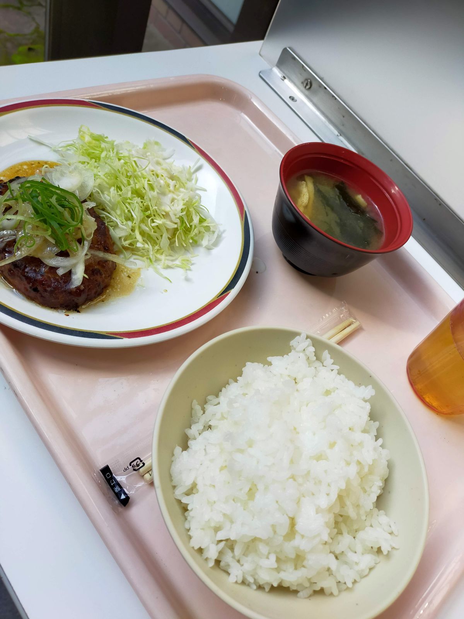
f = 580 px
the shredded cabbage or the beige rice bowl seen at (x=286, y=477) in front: the beige rice bowl
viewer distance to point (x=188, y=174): 20 in
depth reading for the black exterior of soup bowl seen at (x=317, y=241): 17 in
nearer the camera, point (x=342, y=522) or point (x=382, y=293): point (x=342, y=522)
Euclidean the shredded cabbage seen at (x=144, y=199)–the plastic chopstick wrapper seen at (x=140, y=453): 9 in
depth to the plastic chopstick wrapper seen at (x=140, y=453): 15 in
